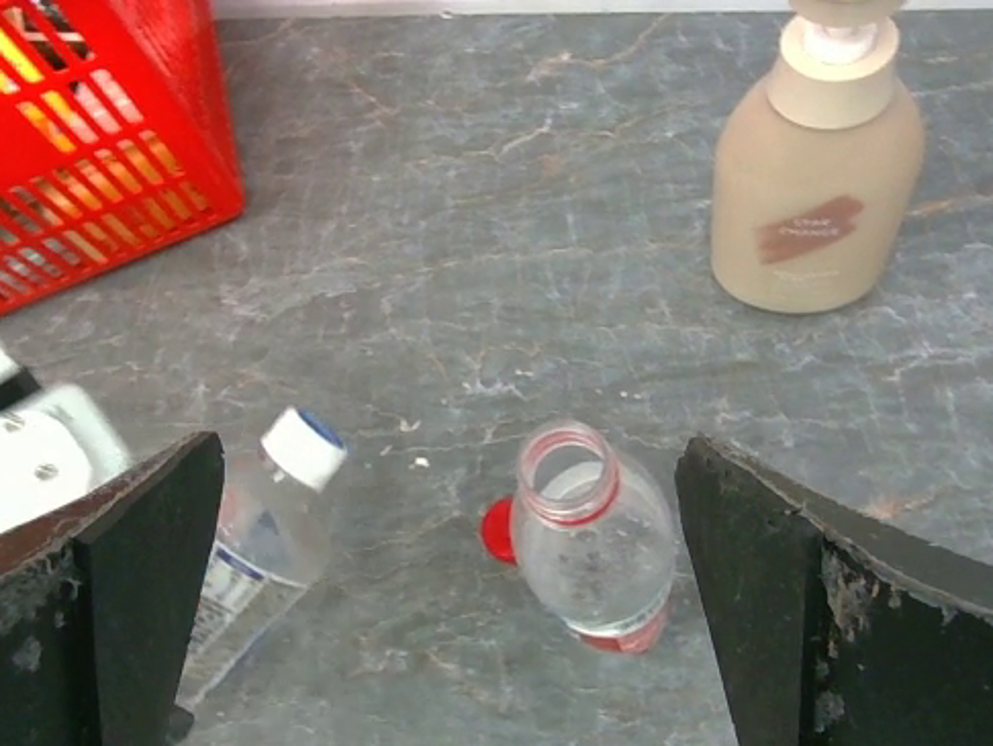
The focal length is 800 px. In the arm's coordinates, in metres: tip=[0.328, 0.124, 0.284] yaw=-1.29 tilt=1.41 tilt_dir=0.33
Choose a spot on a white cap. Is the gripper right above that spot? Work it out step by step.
White cap: pixel (309, 452)
Going straight down, the gripper lands at: (607, 669)
Gap right in the picture ~ -0.092 m
Gap up in the picture ~ 0.063 m
Picture right, in the arm's axes = (cos(yaw), sin(yaw)) = (cos(-1.29), sin(-1.29)) = (0.277, -0.961)
Picture up, in the arm's axes = (-sin(yaw), cos(yaw)) = (0.961, 0.277)
Move = gap right * picture right + gap up * picture up = -0.092 * (0.277, -0.961) + 0.063 * (0.961, 0.277) = (0.035, 0.106) m
Goal = tip + move = (0.328, 0.124) + (0.035, 0.106) = (0.363, 0.230) m
Length of the move = sqrt(0.035**2 + 0.106**2) = 0.112 m
Lined up (within 0.02 m)? 0.112 >= 0.02, so no
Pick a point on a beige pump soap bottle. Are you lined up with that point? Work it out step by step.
Beige pump soap bottle: pixel (822, 146)
Going straight down, the gripper lands at: (607, 669)
Gap right in the picture ~ 0.118 m
Gap up in the picture ~ 0.172 m
Picture right, in the arm's axes = (cos(yaw), sin(yaw)) = (cos(-1.29), sin(-1.29)) = (0.277, -0.961)
Picture up, in the arm's axes = (-sin(yaw), cos(yaw)) = (0.961, 0.277)
Move = gap right * picture right + gap up * picture up = 0.118 * (0.277, -0.961) + 0.172 * (0.961, 0.277) = (0.198, -0.066) m
Goal = tip + move = (0.328, 0.124) + (0.198, -0.066) = (0.526, 0.058) m
Length of the move = sqrt(0.198**2 + (-0.066)**2) = 0.209 m
Lined up (within 0.02 m)? 0.209 >= 0.02, so no
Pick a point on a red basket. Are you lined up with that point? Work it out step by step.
Red basket: pixel (19, 115)
Going straight down, the gripper lands at: (607, 669)
Gap right in the picture ~ -0.271 m
Gap up in the picture ~ 0.271 m
Picture right, in the arm's axes = (cos(yaw), sin(yaw)) = (cos(-1.29), sin(-1.29)) = (0.277, -0.961)
Picture up, in the arm's axes = (-sin(yaw), cos(yaw)) = (0.961, 0.277)
Move = gap right * picture right + gap up * picture up = -0.271 * (0.277, -0.961) + 0.271 * (0.961, 0.277) = (0.185, 0.335) m
Goal = tip + move = (0.328, 0.124) + (0.185, 0.335) = (0.513, 0.459) m
Length of the move = sqrt(0.185**2 + 0.335**2) = 0.383 m
Lined up (within 0.02 m)? 0.383 >= 0.02, so no
